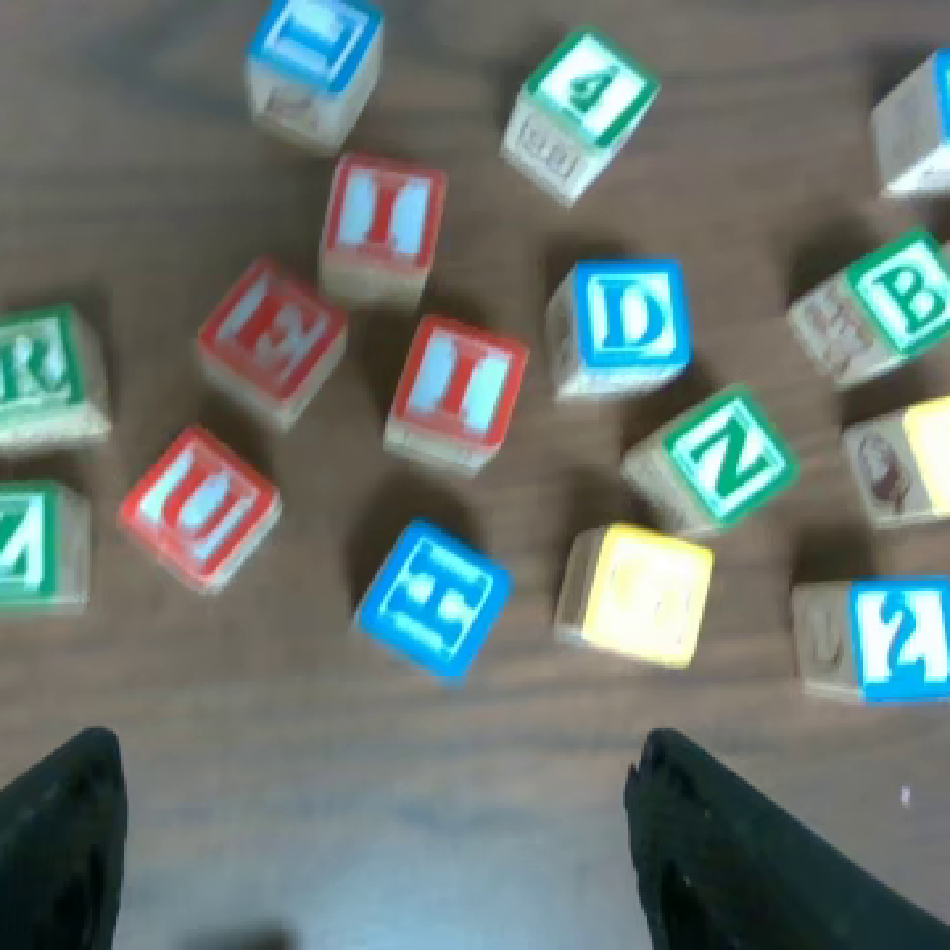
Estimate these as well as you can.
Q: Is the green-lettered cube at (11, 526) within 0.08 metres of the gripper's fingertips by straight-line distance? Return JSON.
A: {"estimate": false}
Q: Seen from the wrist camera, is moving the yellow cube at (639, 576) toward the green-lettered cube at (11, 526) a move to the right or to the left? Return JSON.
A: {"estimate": "left"}
